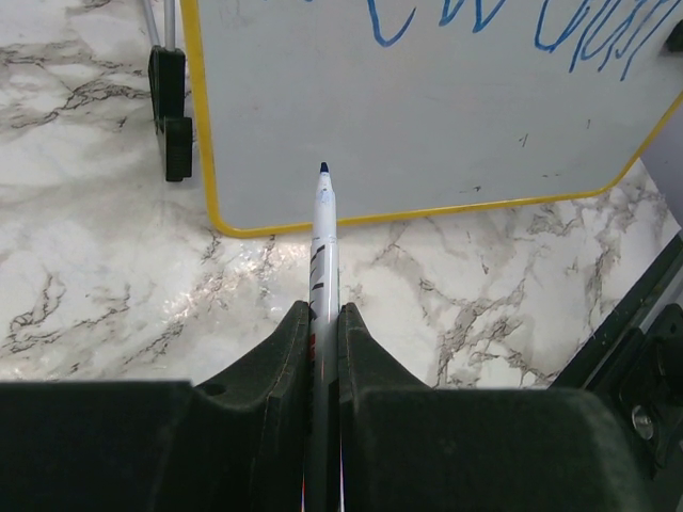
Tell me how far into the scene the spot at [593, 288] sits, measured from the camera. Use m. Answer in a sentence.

The spot at [593, 288] is at a depth of 0.416 meters.

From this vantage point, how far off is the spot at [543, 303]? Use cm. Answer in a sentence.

The spot at [543, 303] appears at a camera distance of 36.6 centimeters.

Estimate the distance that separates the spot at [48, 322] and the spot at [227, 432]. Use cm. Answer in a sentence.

The distance of the spot at [48, 322] from the spot at [227, 432] is about 18.0 centimeters.

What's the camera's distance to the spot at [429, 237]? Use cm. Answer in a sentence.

In this image, the depth of the spot at [429, 237] is roughly 32.0 centimeters.

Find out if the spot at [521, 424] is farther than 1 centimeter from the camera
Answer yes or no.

yes

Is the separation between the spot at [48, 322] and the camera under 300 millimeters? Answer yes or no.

yes

